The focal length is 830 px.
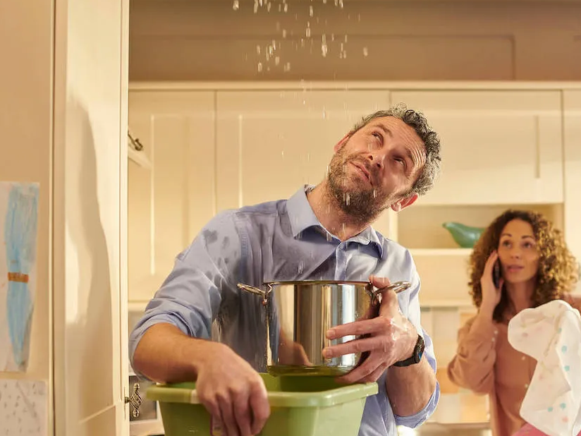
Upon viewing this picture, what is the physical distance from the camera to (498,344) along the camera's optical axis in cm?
266

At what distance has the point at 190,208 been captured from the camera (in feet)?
11.2

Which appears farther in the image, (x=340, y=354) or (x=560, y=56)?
(x=560, y=56)

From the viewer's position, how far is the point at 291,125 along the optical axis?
342 centimetres

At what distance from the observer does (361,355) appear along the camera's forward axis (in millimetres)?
1295

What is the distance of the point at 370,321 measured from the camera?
1254 millimetres

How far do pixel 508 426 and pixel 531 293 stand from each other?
44 centimetres

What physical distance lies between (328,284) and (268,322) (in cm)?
13

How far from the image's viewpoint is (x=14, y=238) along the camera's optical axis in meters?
1.22

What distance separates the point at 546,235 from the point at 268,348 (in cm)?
162

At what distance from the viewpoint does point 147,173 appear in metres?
3.43

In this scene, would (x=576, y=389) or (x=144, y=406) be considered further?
(x=144, y=406)

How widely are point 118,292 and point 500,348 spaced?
4.83 ft

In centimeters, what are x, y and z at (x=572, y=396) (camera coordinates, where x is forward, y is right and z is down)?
(216, 74, 47)

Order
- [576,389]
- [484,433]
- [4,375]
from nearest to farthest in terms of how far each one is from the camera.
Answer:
1. [4,375]
2. [576,389]
3. [484,433]

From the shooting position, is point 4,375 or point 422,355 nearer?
point 4,375

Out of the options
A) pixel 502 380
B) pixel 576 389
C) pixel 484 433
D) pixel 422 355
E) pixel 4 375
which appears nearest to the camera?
pixel 4 375

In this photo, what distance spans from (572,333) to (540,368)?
130 millimetres

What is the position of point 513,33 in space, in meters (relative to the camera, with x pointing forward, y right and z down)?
(3.75, 1.02, -0.84)

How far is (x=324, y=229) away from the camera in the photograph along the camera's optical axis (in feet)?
5.12

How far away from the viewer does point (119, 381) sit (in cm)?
163

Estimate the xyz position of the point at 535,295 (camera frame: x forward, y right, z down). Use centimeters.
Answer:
(271, 81, 26)

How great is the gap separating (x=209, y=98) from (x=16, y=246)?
7.46 ft
